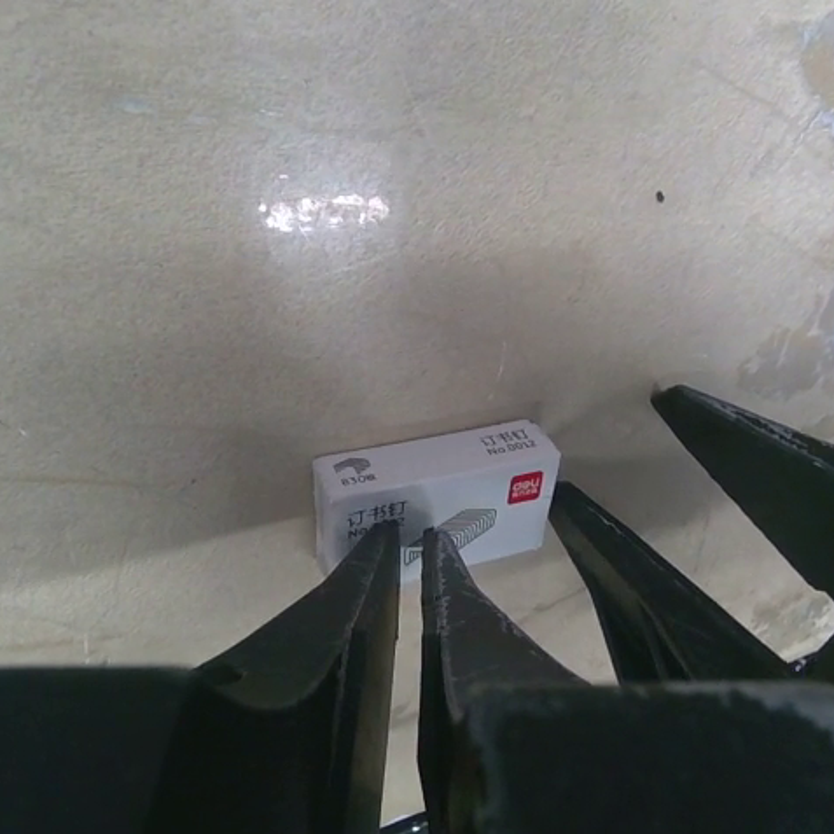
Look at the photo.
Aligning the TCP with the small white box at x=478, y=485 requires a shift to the right.
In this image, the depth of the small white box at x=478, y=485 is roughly 0.152 m.
